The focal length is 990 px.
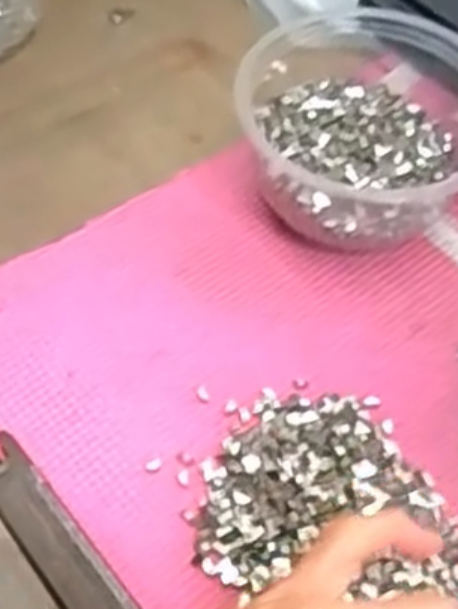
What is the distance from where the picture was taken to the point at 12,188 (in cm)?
47.8

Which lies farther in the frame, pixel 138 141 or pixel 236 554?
pixel 138 141

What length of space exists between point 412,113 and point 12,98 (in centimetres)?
20.2

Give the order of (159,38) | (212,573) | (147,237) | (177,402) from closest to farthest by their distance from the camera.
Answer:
(212,573), (177,402), (147,237), (159,38)

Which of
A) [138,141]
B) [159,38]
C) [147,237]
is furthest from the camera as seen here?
[159,38]

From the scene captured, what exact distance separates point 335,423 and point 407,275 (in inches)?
3.73

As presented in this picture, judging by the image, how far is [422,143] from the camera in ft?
1.540

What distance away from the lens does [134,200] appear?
46.8 cm

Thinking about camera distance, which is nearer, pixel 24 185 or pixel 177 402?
pixel 177 402

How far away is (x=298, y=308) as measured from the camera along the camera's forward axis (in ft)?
1.444

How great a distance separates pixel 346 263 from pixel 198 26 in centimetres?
18.5

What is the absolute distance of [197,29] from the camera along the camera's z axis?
0.560 meters

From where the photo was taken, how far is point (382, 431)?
0.404 m

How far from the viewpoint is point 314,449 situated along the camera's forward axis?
0.383m

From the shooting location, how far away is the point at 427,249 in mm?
463

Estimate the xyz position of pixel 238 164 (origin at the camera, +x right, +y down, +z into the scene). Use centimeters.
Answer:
(0.4, -6.8, 48.4)

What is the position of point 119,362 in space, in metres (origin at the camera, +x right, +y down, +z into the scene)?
(-0.046, 0.024, 0.410)

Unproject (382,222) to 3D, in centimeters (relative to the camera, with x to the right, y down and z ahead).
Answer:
(6.6, -3.5, 44.0)

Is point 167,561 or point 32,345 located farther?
point 32,345

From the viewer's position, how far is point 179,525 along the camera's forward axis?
1.216ft

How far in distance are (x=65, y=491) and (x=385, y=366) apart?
0.473 feet

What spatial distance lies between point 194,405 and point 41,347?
0.224 ft

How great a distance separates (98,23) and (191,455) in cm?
27.9
